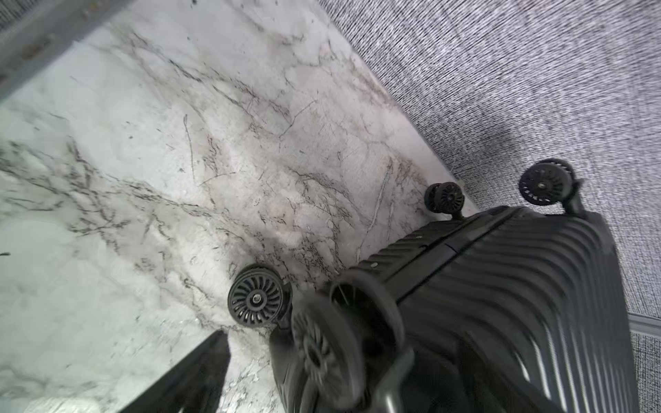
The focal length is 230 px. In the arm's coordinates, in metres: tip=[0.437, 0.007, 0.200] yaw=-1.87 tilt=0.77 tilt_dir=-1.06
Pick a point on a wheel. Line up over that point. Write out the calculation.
Wheel: pixel (327, 341)
Where the gripper would land: (306, 318)
Offset right in the picture ≈ 0.004 m
Offset up in the picture ≈ -0.007 m
Picture right, in the arm's axes = (cos(yaw), sin(yaw)) = (cos(-1.87), sin(-1.87)) = (-0.295, -0.956)
Picture up, in the arm's axes = (-sin(yaw), cos(yaw)) = (0.956, -0.295)
Move = offset right × picture right + offset up × picture up = 0.004 × (-0.295, -0.956) + (-0.007) × (0.956, -0.295) = (-0.008, -0.002) m
Goal = tip + move = (0.437, 0.007) + (-0.008, -0.002) = (0.429, 0.005) m
Length of the move = √((-0.008)² + (-0.002)²) = 0.008 m
Lined up before the move (within 0.02 m)? 0.008 < 0.02, so yes
